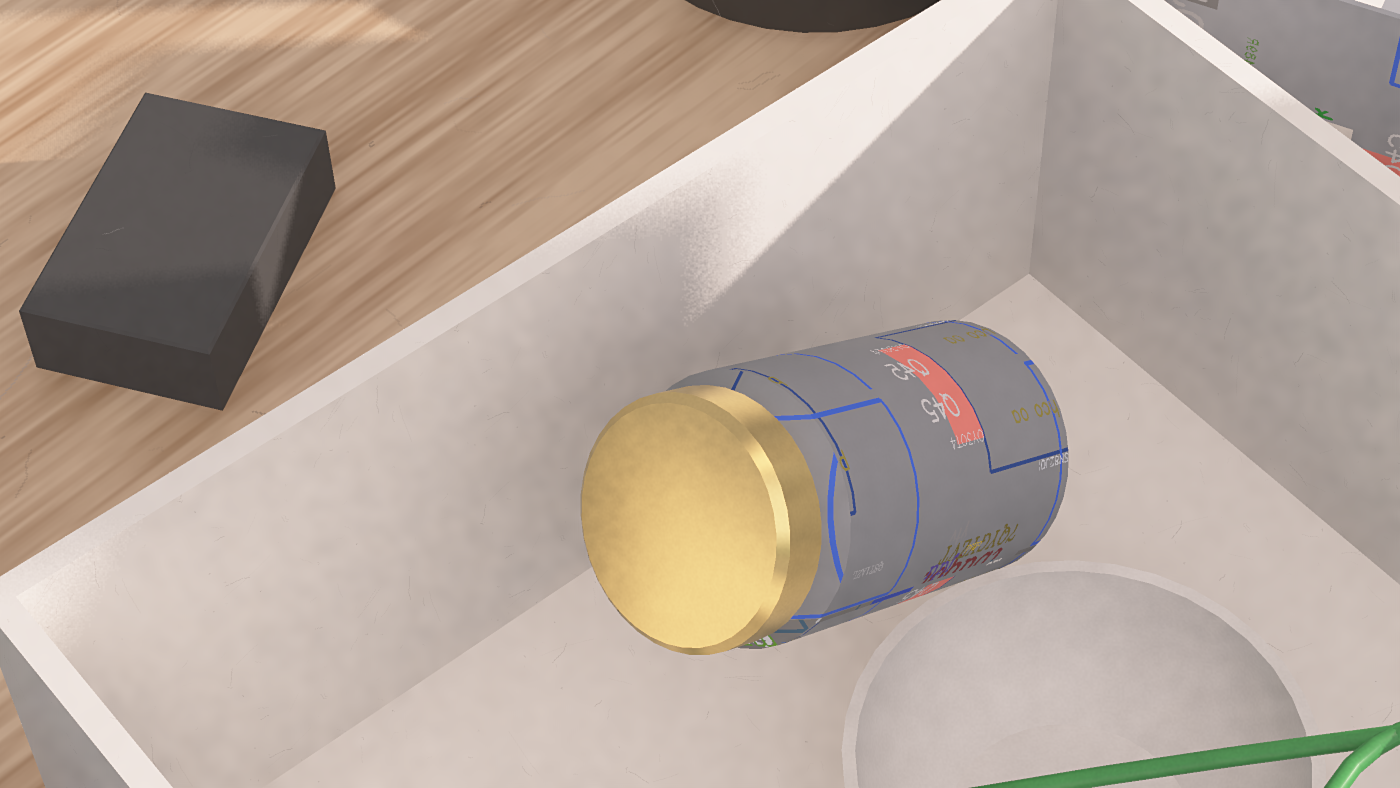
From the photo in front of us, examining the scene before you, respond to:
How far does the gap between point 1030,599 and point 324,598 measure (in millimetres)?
164

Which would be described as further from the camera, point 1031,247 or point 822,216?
point 1031,247

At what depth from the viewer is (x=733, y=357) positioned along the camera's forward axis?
0.712m

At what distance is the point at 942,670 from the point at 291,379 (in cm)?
19.8

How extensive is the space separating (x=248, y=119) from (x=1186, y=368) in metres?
0.261

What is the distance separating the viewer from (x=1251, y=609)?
718mm

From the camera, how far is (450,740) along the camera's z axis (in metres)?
0.699

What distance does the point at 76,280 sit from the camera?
763mm

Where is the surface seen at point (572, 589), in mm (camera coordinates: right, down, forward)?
(-32, 48, 725)

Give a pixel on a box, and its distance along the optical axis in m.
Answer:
(180,251), 0.768 m

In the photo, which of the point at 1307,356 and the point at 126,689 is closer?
the point at 126,689

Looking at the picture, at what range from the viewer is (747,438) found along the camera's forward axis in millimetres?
600

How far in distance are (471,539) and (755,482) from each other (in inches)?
4.28

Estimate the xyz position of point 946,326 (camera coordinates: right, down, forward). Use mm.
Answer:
(57, -16, 683)

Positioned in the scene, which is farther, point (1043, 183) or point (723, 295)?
point (1043, 183)

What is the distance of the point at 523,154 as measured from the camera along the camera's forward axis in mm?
821

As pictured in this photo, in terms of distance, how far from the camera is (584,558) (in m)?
0.725

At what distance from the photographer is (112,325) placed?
2.470ft
